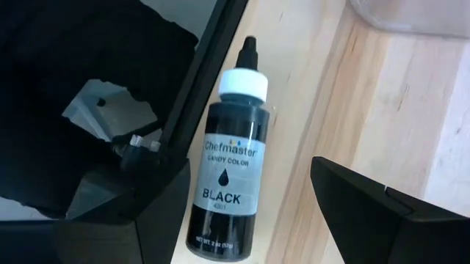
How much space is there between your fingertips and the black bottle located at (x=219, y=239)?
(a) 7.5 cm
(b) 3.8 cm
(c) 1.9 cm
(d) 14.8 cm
(b)
